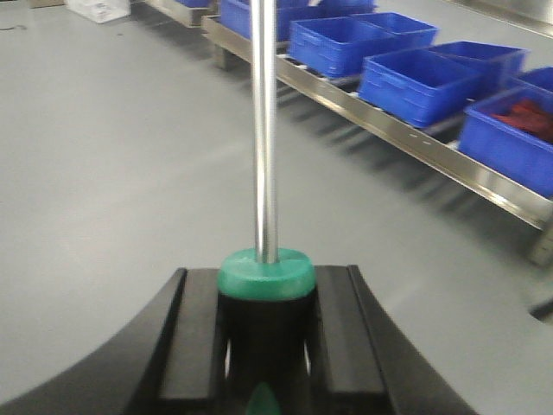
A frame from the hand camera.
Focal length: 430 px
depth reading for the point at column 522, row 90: 1.66m
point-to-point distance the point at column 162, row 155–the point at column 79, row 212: 0.46m
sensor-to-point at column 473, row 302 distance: 1.46m
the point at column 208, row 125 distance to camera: 2.18m
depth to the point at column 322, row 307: 0.10m
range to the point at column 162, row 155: 1.98m
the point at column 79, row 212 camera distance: 1.68m
